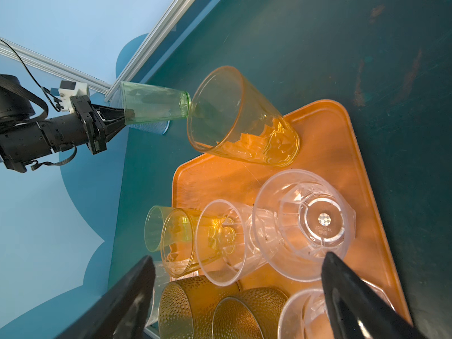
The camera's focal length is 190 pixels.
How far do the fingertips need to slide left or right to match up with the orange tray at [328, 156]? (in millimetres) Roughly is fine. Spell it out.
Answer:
Right: one hundred twenty-three millimetres
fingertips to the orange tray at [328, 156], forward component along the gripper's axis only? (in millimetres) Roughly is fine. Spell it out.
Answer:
One hundred fifty-two millimetres
